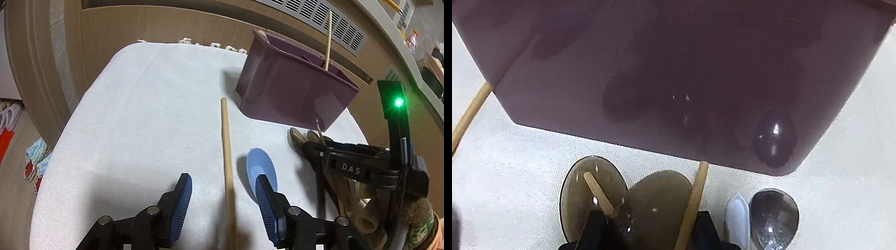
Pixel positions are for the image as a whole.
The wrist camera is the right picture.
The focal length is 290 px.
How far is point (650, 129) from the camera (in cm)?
13.3
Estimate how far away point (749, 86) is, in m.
0.095
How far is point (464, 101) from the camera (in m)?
0.179
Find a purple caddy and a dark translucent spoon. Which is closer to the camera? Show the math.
Purple caddy: at (674, 45), depth: about 8.9 cm
Dark translucent spoon: at (658, 200), depth: about 12.3 cm
Compare the depths: 8.9 < 12.3
Closer: purple caddy
